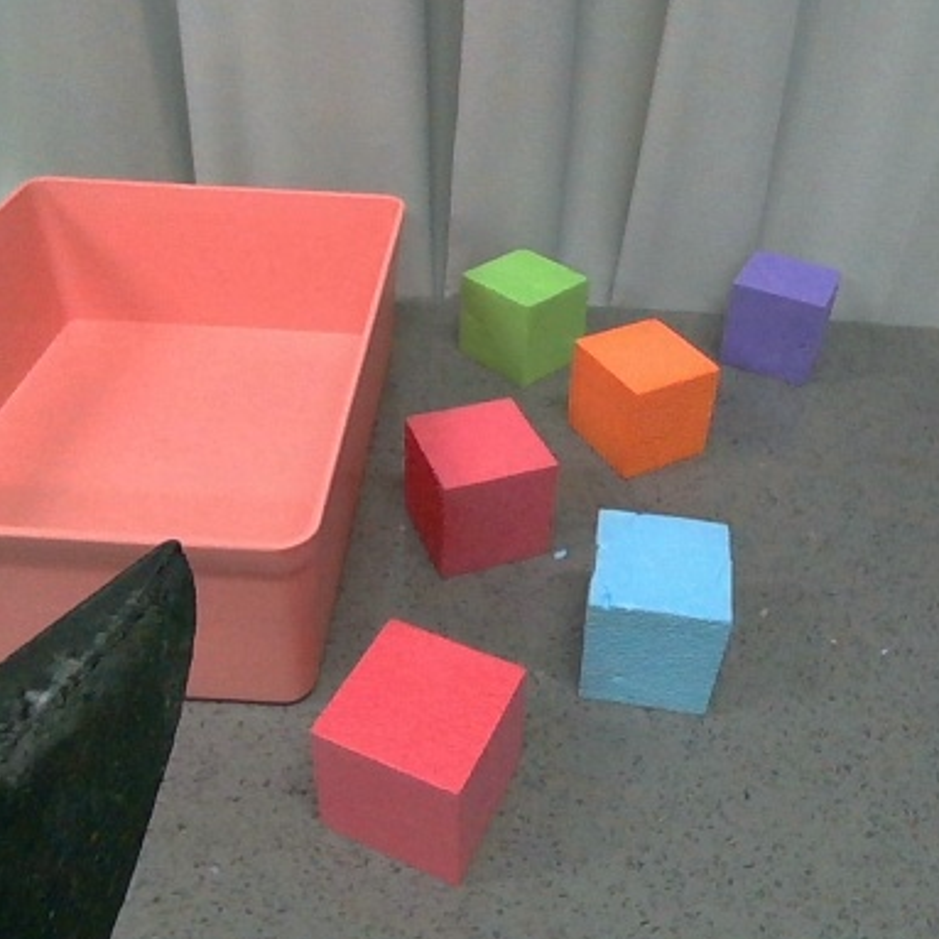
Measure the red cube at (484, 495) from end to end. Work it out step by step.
Real size ≈ 8.2 cm
Edge pixels: (466, 405), (497, 561)
Apparent size = √((497 - 466)² + (561 - 405)²) = 159 px
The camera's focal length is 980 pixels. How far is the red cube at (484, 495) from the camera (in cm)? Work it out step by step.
Distance = focal length · real size / apparent size = 980 · 8.2 / 159 = 50.5 cm
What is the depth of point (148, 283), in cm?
67.3
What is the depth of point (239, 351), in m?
0.664
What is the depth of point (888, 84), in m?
0.653
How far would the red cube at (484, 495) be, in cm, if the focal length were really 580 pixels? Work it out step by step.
Distance = focal length · real size / apparent size = 580 · 8.2 / 159 = 29.9 cm
